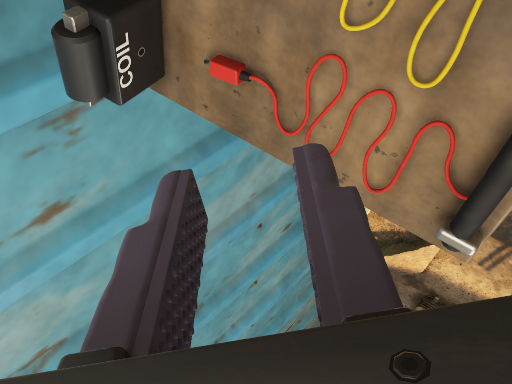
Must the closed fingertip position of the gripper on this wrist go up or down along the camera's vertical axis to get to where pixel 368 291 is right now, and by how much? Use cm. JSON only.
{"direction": "down", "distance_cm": 2.0}

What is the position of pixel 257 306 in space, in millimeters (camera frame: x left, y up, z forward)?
(-4, -316, 1329)

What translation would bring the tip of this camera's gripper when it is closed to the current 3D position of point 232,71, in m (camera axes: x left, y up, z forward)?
(0.016, 0.092, 0.223)

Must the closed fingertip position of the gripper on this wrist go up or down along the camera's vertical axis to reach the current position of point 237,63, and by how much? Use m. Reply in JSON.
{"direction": "up", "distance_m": 0.099}

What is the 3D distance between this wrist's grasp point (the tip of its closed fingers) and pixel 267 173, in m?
0.807

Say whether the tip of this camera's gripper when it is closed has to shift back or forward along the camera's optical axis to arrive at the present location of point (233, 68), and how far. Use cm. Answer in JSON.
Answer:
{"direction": "forward", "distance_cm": 22.3}

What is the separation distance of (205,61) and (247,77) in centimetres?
4.2

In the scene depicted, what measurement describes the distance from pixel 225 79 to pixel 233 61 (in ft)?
0.051

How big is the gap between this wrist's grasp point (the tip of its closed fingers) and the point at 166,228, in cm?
3.9

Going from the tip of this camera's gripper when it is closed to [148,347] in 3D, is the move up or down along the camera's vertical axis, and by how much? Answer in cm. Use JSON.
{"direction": "down", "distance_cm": 3.1}

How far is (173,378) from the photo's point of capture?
0.063 m

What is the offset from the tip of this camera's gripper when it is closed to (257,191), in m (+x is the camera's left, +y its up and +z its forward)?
(-0.005, -0.001, 0.816)

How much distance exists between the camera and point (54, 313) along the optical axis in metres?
0.687

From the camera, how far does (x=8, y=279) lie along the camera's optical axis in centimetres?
56.5

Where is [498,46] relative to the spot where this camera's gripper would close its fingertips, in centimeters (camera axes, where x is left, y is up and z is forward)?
(-13.7, 7.8, 11.4)

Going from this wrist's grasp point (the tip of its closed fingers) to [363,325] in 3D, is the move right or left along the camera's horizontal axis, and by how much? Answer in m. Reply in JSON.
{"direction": "right", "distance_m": 0.017}

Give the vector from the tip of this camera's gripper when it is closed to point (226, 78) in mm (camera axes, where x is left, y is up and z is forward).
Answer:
(21, 88, 231)

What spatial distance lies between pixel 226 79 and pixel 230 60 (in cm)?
1.5

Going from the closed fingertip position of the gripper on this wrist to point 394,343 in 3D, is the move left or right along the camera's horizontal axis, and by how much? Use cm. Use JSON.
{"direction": "right", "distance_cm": 2.0}

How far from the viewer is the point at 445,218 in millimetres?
355
